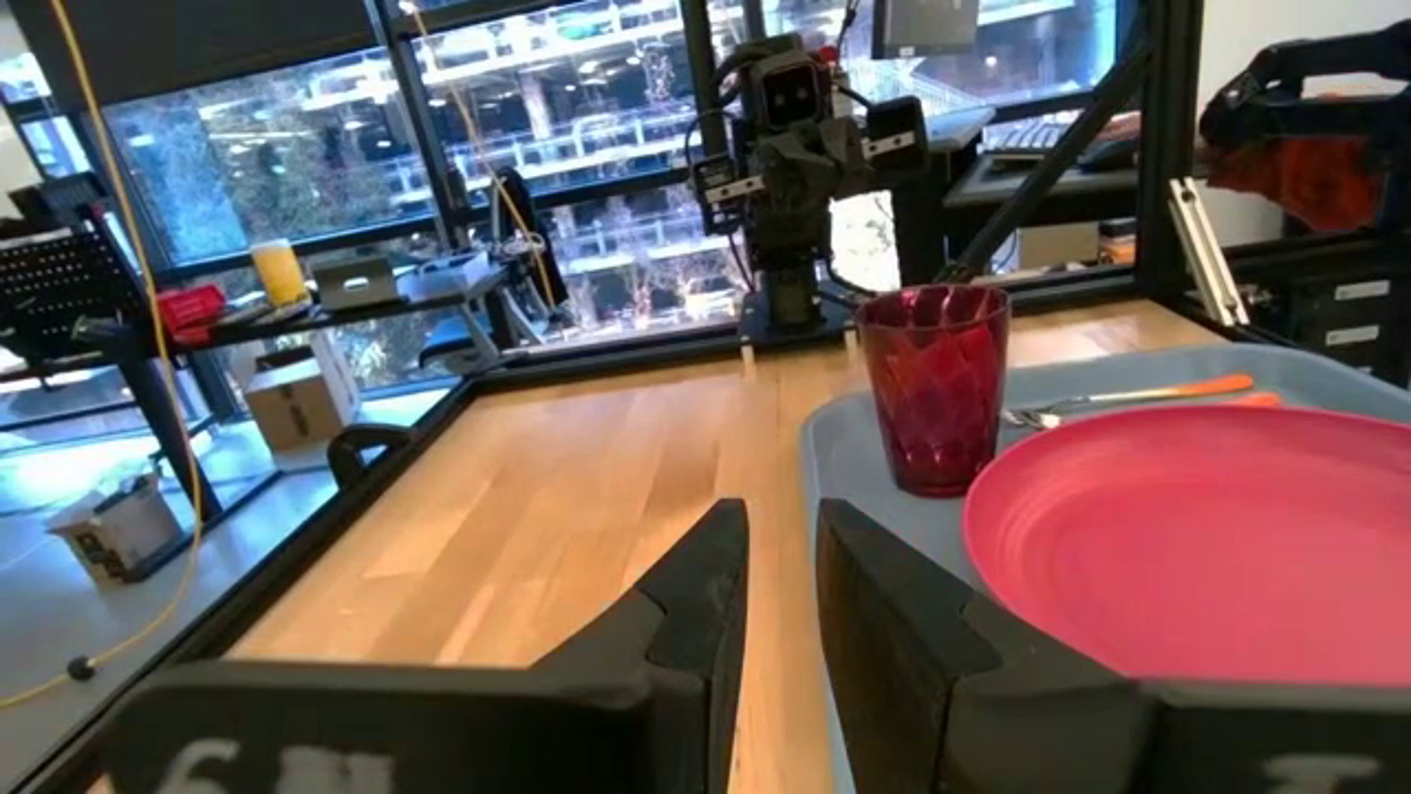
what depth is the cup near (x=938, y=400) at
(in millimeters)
About 424 mm.
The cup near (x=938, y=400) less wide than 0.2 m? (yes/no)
yes
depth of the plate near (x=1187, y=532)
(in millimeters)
359 mm.
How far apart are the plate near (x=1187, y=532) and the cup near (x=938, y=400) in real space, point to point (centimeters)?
Estimated: 14.2 cm.
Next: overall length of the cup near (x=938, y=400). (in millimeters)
132 mm.
